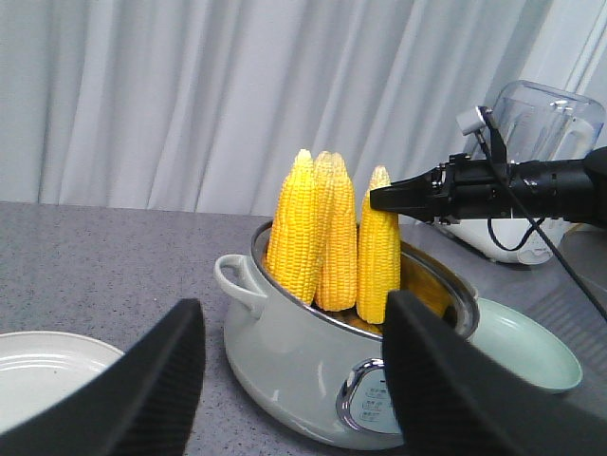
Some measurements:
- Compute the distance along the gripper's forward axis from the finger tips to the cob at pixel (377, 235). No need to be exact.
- About 0.38 m.
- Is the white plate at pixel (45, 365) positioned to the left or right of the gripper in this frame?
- Left.
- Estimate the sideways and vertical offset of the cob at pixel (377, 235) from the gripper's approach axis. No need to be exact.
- 0.11 m right, then 0.15 m down.
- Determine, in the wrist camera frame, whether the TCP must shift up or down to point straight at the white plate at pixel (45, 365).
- Down.
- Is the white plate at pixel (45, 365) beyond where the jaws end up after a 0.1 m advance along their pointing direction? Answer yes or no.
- Yes.
